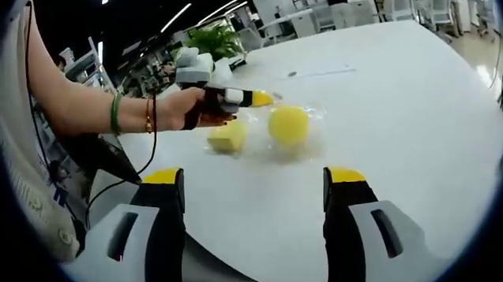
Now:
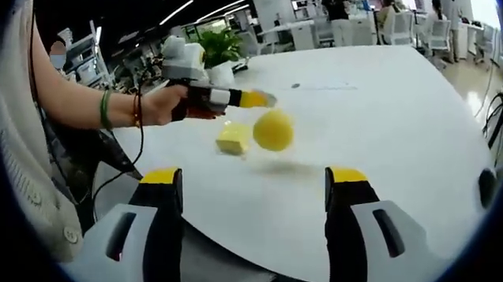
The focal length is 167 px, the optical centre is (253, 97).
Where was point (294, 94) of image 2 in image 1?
[294, 84]
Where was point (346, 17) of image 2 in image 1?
[345, 1]
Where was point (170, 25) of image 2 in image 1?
[171, 31]
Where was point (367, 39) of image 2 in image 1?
[369, 21]
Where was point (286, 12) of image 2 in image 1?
[285, 4]
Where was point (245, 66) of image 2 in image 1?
[244, 61]
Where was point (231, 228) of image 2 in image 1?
[221, 233]
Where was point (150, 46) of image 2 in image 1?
[155, 54]
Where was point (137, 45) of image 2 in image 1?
[141, 55]
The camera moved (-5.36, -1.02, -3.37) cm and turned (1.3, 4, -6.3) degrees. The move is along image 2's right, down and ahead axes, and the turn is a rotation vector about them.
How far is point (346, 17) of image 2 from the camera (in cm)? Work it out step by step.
Match in image 1: (345, 1)
Lens distortion: too large to triangulate
Depth ≈ 241.3 cm
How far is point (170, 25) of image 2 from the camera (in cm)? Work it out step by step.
Match in image 1: (171, 31)
Lens distortion: too large to triangulate
Depth ≈ 503.6 cm
